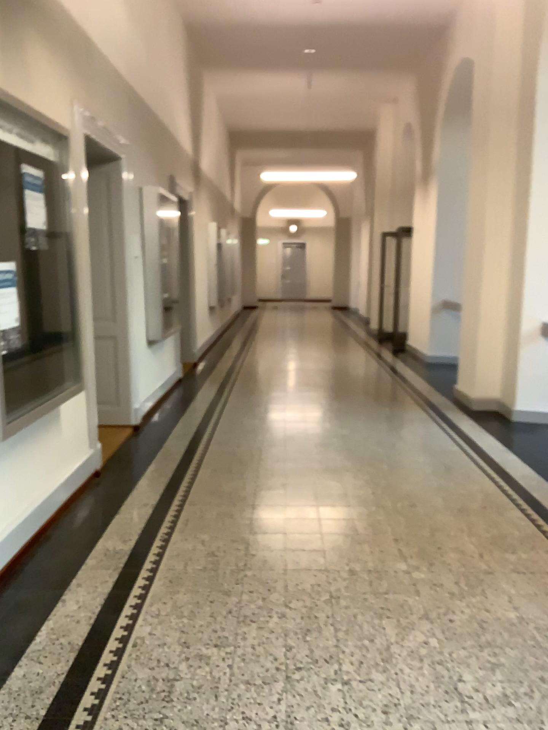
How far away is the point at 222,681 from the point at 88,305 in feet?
8.16

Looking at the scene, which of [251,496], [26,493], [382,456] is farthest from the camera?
[382,456]

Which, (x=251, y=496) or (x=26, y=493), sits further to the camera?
(x=251, y=496)

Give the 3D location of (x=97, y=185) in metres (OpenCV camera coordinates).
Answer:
(-1.40, -1.39, 4.84)

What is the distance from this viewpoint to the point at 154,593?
2.77m

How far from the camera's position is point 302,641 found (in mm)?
2432

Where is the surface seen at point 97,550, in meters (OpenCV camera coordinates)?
(-0.91, 0.96, 3.16)

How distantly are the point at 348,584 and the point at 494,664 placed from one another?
739mm

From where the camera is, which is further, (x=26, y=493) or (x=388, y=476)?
(x=388, y=476)

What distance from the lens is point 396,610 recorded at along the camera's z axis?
2.65 metres

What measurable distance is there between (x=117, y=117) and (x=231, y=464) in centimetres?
285

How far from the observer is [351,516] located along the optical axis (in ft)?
11.9

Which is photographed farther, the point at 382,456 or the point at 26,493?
the point at 382,456

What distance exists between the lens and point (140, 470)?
172 inches

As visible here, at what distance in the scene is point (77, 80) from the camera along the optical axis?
4.03 metres

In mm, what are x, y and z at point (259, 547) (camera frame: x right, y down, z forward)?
(-81, 966, 3225)

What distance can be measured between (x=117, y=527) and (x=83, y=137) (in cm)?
261

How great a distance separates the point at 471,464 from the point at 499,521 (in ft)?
3.28

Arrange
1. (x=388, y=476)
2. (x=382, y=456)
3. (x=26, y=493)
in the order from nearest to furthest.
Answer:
(x=26, y=493) → (x=388, y=476) → (x=382, y=456)

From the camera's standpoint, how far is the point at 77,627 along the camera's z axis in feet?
8.24

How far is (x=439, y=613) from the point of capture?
104 inches

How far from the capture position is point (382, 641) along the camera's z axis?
2432mm

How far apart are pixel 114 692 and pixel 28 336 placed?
1736 mm
